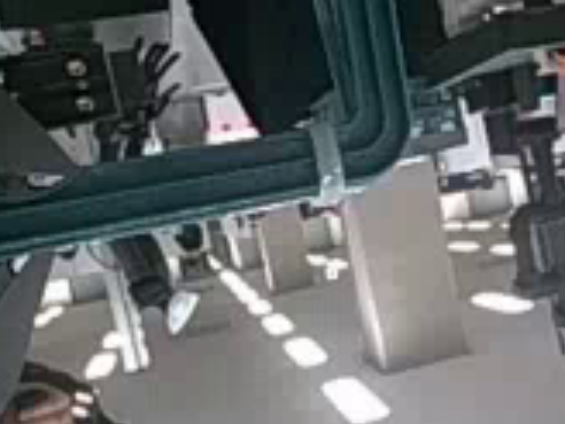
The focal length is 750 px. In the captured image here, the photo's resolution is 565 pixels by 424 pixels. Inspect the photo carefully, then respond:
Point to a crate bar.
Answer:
(167, 174)

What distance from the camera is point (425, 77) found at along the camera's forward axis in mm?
2372

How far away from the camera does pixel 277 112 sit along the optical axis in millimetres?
3141

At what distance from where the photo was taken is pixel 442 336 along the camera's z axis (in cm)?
623.4

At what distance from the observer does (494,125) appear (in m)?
2.21

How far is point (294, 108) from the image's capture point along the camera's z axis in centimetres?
305.1
